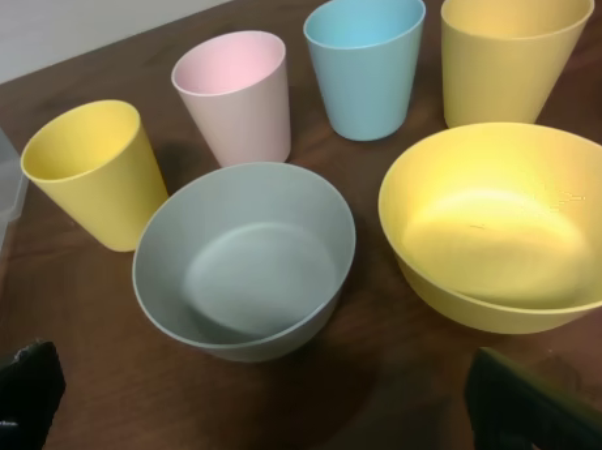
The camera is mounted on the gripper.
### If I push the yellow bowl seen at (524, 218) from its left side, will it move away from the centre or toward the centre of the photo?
Away from the centre.

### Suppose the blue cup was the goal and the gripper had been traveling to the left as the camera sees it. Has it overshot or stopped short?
Overshot.

